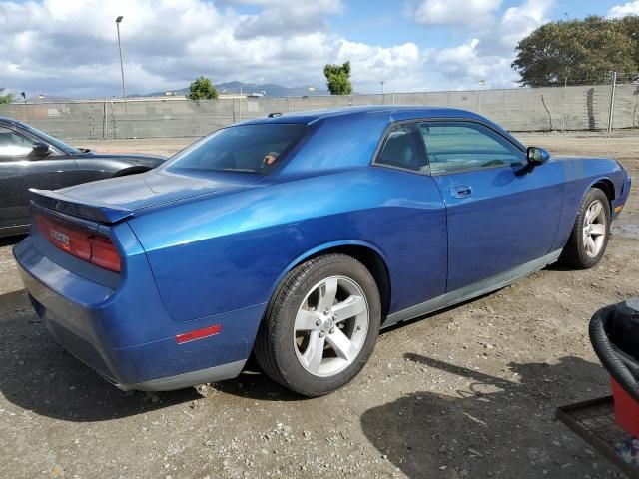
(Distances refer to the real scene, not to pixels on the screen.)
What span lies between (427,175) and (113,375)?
202 cm

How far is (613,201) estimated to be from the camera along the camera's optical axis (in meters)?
4.78

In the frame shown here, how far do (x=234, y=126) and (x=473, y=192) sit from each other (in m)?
1.67

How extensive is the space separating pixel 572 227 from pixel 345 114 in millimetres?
2342

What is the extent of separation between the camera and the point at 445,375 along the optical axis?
300 centimetres

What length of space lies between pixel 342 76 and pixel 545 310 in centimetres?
4961

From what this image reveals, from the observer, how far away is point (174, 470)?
2285mm

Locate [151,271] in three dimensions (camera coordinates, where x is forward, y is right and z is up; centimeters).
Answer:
(219, -68, -13)

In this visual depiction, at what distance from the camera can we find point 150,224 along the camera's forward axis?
2240 millimetres

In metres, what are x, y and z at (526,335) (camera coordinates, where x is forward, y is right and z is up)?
(3.49, 1.34, -0.62)

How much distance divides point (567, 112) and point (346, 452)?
26630 millimetres

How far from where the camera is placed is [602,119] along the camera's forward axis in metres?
24.8

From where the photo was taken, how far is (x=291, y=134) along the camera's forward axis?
10.1 feet

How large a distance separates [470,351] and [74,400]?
2.26m

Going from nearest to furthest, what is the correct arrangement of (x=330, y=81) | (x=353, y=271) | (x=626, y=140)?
(x=353, y=271), (x=626, y=140), (x=330, y=81)

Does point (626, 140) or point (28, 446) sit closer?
point (28, 446)

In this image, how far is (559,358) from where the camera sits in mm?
3164

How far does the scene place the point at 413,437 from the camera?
97.1 inches

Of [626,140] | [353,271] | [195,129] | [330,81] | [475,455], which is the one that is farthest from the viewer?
[330,81]

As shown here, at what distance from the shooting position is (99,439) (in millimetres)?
2504

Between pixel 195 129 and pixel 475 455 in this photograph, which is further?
pixel 195 129

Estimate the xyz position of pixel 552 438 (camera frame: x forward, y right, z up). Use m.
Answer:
(2.43, 1.05, -0.90)
